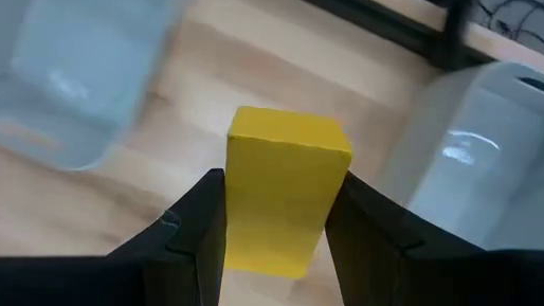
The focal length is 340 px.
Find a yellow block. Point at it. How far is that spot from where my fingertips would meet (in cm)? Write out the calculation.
Where the fingertips would meet: pixel (282, 186), depth ≈ 10.9 cm
Yellow block: pixel (288, 146), depth ≈ 8.5 cm
Ahead = object depth − fingertip depth = 8.5 − 10.9 = -2.4 cm
Right of the fingertips ≈ -0.1 cm
Down from the fingertips ≈ -1.4 cm
Straight-line distance = √(ahead² + right² + down²) = √((-2.4)² + (-0.1)² + (-1.4)²) = 2.8 cm
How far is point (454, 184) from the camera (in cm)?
32.2
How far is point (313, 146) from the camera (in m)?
0.08
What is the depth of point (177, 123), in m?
0.32
